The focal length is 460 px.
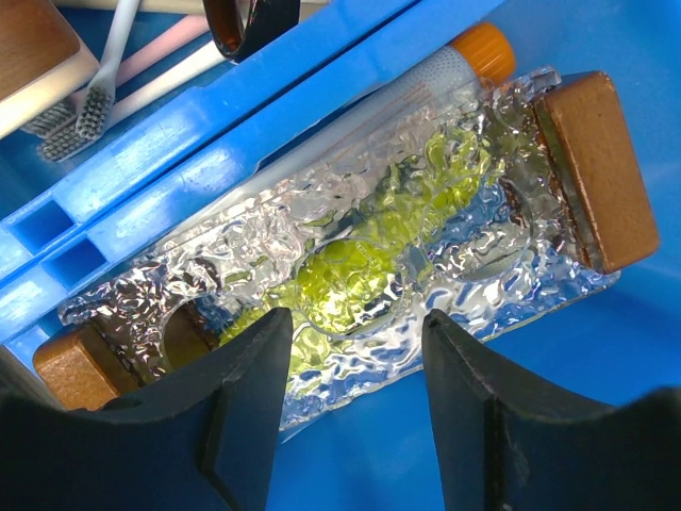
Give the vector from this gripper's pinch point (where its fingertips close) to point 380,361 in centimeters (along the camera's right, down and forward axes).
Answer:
(1.0, 1.8, 1.4)

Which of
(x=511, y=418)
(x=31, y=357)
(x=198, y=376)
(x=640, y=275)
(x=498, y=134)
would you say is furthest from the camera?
(x=640, y=275)

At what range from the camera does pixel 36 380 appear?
224 millimetres

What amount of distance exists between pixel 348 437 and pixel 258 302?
0.359ft

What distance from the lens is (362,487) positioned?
0.655ft

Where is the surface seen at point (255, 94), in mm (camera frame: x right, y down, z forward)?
(-19, -37, 106)

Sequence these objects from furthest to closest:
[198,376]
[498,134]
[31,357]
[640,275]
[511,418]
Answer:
[640,275] > [31,357] > [498,134] > [198,376] > [511,418]

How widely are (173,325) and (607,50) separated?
0.549 feet

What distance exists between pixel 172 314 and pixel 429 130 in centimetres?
10.3

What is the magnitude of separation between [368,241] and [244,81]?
0.065m

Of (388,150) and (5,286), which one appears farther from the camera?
(388,150)

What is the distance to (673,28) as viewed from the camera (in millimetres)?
119

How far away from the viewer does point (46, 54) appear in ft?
0.459

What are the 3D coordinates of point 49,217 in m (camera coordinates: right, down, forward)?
(-0.066, -0.009, 0.108)

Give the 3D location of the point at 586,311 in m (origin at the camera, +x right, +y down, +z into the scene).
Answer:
(0.108, 0.025, 0.196)

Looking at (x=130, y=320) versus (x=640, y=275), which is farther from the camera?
(x=640, y=275)

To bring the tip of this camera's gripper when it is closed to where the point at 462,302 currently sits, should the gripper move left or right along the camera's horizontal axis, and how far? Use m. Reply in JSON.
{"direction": "right", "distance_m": 0.037}

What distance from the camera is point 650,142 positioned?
0.147 m

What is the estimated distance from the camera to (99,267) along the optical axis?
0.112 m

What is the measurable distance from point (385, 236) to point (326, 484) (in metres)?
0.130

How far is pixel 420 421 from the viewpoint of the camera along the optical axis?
0.706 feet

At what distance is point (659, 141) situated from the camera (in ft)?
0.471

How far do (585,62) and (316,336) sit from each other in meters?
0.130

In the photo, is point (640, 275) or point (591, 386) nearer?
point (591, 386)

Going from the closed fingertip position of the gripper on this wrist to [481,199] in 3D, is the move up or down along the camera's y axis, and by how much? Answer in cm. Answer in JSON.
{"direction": "up", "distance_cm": 3.8}

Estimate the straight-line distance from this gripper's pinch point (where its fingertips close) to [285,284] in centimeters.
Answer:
2.5

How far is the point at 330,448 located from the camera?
0.229 m
